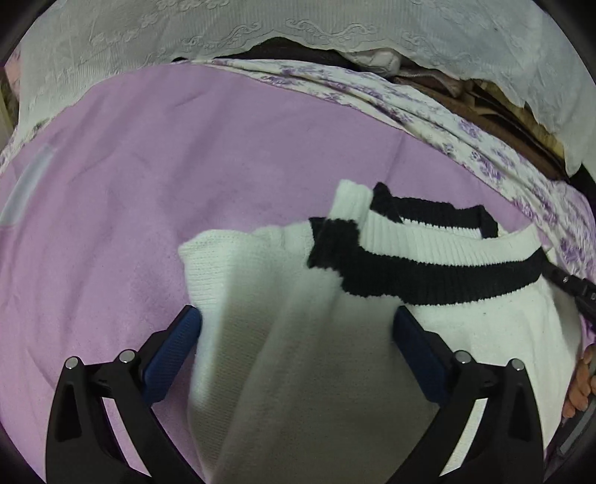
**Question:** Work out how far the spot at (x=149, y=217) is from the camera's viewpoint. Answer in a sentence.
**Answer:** That's 13.1 cm.

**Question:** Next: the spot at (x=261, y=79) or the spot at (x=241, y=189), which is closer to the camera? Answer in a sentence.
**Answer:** That's the spot at (x=241, y=189).

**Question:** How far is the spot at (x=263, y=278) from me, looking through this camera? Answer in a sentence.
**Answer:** It's roughly 10.4 cm from the lens.

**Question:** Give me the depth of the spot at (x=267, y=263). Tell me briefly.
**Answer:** 10.8 cm.

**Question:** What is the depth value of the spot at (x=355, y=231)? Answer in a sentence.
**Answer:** It's 10.7 cm away.

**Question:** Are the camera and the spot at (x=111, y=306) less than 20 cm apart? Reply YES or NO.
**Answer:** YES

